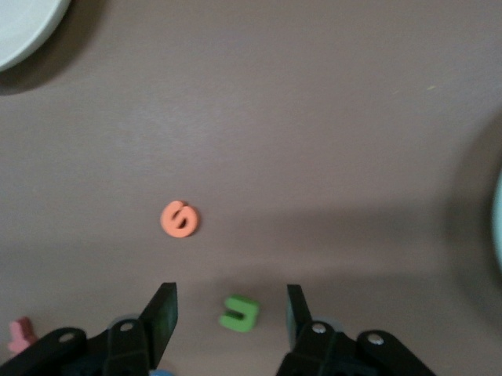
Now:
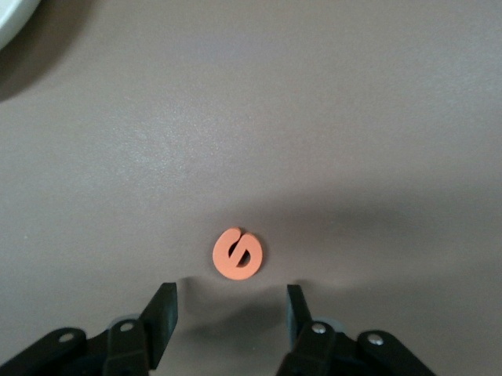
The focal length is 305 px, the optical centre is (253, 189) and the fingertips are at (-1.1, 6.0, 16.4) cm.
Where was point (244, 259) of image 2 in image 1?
[183, 223]
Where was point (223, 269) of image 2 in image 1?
[165, 229]
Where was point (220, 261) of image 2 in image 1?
[165, 223]
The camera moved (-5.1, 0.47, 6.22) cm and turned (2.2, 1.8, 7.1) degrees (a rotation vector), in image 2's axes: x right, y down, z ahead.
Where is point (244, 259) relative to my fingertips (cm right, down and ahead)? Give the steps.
Match in image 1: (183, 223)
Lens distortion: small
Without the rotation = (183, 223) rotated by (-2.2, -1.8, -7.1) degrees = (178, 244)
Shift in x = 178 - 244 = -66 px
Pixels from centre = 178 - 253 = -75 px
Depth = (focal length * move right - pixels from centre * move ahead) / shift = (305 * (-5.1) - (-75) * 6.22) / (-66) = (-1555.5 - (-466.5)) / (-66) = -1089 / (-66) = 16.5 cm
Right of the camera = (x - centre x) * depth / focal length = (244 - 253) * 16.5 / 305 = -0.5 cm
Down from the camera = (y - centre y) * depth / focal length = (259 - 189) * 16.5 / 305 = 3.8 cm
Offset = (right, down, depth) - fingertips = (-0.5, 3.8, 16.5) - (-1.1, 6.0, 16.4) = (0.6, -2.2, 0.1) cm
Would the fingertips close on that exact spot? no
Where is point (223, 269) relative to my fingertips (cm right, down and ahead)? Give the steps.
Match in image 1: (165, 229)
Lens distortion: small
Without the rotation = (165, 229) rotated by (-2.2, -1.8, -7.1) degrees = (160, 253)
Shift in x = 160 - 223 = -63 px
Pixels from centre = 160 - 253 = -93 px
Depth = (focal length * move right - pixels from centre * move ahead) / shift = (305 * (-5.1) - (-93) * 6.22) / (-63) = (-1555.5 - (-578.46)) / (-63) = -977.04 / (-63) = 15.5 cm
Right of the camera = (x - centre x) * depth / focal length = (223 - 253) * 15.5 / 305 = -1.5 cm
Down from the camera = (y - centre y) * depth / focal length = (269 - 189) * 15.5 / 305 = 4.1 cm
Offset = (right, down, depth) - fingertips = (-1.5, 4.1, 15.5) - (-1.1, 6.0, 16.4) = (-0.4, -1.9, -0.9) cm
Would the fingertips close on that exact spot? no
